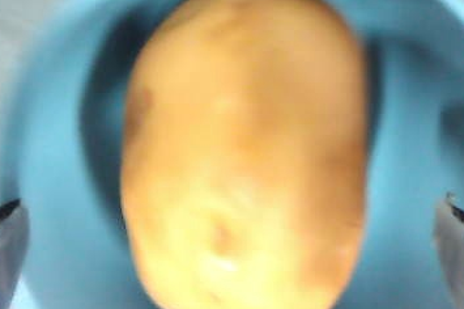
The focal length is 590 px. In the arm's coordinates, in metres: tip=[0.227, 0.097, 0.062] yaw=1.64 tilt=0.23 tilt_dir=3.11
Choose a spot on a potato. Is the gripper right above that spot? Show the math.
Potato: at (245, 149)
Spot straight below the gripper: (241, 211)
Gap right in the picture ≈ 0.001 m
Gap up in the picture ≈ 0.013 m
Picture right, in the arm's axes = (cos(yaw), sin(yaw)) = (cos(1.64), sin(1.64)) = (-0.069, 0.998)
Picture up, in the arm's axes = (-sin(yaw), cos(yaw)) = (-0.998, -0.069)
Move = gap right * picture right + gap up * picture up = 0.001 * (-0.069, 0.998) + 0.013 * (-0.998, -0.069) = (-0.013, 0.000) m
New position = tip + move = (0.227, 0.097) + (-0.013, 0.000) = (0.214, 0.097) m
Length of the move = sqrt((-0.013)^2 + 0.000^2) = 0.013 m
Lined up (within 0.02 m)? 0.013 < 0.02, so yes
